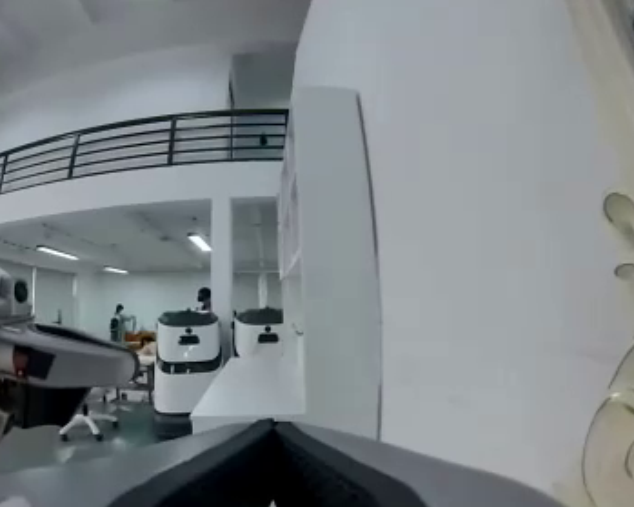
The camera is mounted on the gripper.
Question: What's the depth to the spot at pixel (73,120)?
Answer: ~2.88 metres

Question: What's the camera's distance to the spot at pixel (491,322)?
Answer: ~0.40 metres

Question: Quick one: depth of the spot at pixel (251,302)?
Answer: ~5.31 metres

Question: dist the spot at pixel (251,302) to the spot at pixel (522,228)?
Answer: ~5.31 metres

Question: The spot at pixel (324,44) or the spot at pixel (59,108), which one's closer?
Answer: the spot at pixel (324,44)

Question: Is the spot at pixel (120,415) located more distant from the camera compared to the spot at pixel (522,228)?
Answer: yep

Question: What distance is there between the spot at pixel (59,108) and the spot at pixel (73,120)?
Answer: ~0.49 metres

